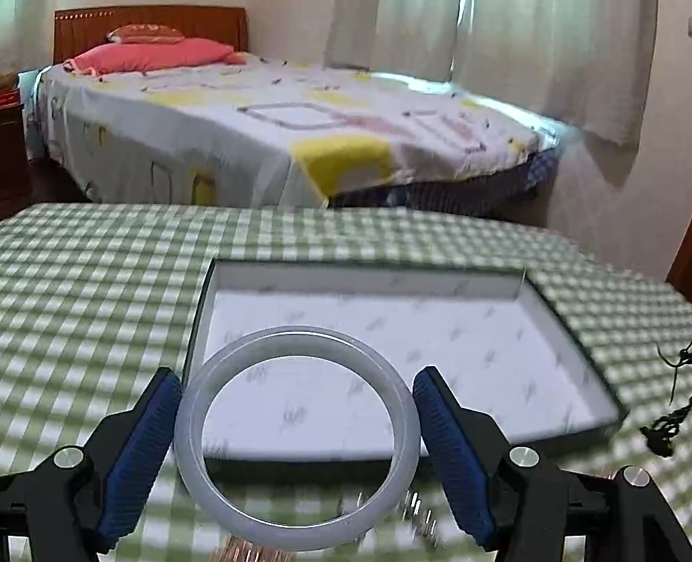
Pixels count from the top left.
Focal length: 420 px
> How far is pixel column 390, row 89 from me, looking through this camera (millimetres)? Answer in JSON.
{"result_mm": 1532}
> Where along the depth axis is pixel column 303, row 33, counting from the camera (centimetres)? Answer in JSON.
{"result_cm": 222.8}
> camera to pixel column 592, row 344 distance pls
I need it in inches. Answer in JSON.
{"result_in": 15.4}
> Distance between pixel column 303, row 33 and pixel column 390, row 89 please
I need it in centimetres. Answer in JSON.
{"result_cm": 111.6}
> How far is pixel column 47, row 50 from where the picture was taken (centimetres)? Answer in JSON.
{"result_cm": 150.0}
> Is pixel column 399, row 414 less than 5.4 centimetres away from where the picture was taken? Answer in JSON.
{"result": false}
